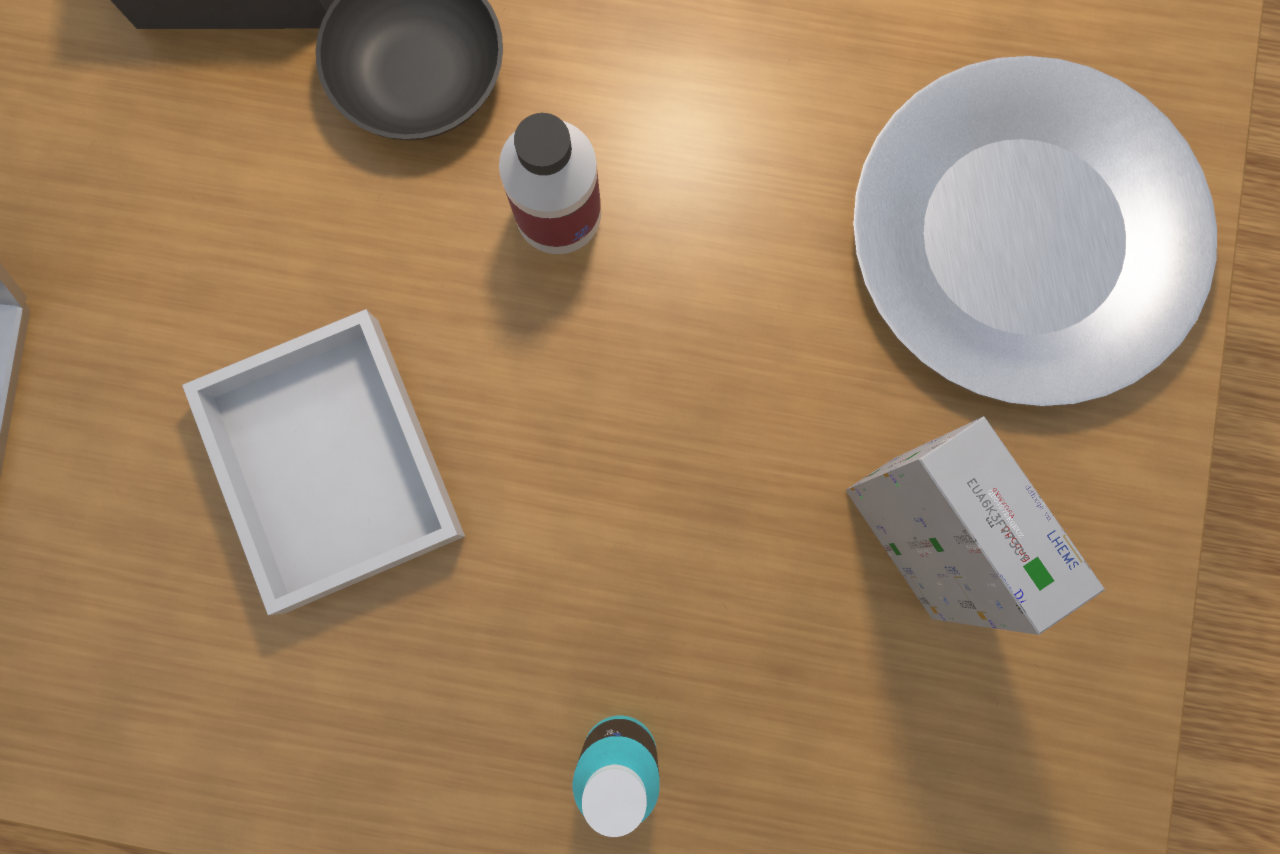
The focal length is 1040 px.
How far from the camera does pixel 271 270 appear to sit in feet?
2.163

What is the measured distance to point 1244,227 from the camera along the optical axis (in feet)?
4.495

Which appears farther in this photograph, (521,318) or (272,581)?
(521,318)

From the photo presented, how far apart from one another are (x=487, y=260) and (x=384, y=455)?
0.138 meters

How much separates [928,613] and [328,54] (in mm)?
508

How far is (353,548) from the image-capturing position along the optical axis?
2.071 ft

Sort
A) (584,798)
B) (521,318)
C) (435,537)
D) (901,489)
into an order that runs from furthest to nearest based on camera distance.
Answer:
(521,318) → (435,537) → (901,489) → (584,798)

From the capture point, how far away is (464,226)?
663 millimetres

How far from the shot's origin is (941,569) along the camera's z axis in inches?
21.39

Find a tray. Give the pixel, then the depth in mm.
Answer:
[322, 462], 639 mm

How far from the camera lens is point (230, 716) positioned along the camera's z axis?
2.035 feet

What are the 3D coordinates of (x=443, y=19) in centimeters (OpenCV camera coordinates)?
(-12.7, -26.4, 67.6)

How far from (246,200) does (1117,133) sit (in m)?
0.555

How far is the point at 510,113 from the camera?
0.674m

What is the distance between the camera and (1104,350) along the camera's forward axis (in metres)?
0.639

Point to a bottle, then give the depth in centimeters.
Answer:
[617, 776], 48.4 centimeters

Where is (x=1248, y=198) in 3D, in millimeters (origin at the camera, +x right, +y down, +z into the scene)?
(803, -302, 1376)

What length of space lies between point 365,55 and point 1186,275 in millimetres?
535

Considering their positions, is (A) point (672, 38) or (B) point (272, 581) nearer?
(B) point (272, 581)
